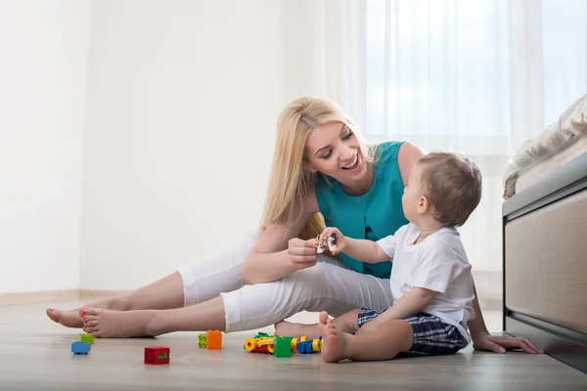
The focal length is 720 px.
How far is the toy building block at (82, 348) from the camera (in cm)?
137.7
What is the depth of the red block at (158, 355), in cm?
124.1
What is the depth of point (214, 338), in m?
1.535
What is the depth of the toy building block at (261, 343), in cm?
148.1
